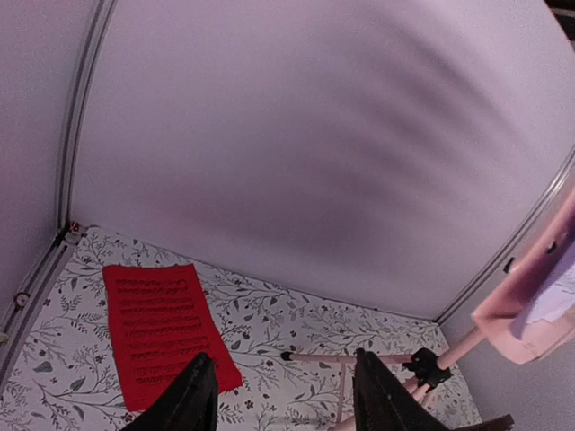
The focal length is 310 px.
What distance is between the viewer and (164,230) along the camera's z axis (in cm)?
63.7

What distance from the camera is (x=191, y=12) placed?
41.1cm

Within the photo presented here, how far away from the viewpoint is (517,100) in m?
0.55

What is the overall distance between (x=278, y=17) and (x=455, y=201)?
0.59 metres

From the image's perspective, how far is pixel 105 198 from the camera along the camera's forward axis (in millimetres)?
576

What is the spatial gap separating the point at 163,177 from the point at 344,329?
55.8 cm

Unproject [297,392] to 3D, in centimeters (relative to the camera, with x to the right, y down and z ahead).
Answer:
(2.5, 34.9, 52.0)

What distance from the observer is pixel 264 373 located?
20.68 inches

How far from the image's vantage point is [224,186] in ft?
1.96

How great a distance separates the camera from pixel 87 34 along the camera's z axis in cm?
37.3

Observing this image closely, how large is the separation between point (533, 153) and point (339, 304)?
0.69m

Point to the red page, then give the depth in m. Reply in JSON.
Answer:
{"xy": [161, 332], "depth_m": 0.493}

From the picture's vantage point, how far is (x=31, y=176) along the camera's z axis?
39.2 cm

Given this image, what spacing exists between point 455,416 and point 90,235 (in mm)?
1009

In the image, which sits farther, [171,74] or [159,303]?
[159,303]

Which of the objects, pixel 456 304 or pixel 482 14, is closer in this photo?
pixel 482 14

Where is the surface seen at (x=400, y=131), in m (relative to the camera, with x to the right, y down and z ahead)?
(0.232, -0.160, 0.571)

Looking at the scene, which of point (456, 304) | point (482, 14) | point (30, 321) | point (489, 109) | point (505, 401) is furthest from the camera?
point (456, 304)

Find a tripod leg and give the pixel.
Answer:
[351, 357]
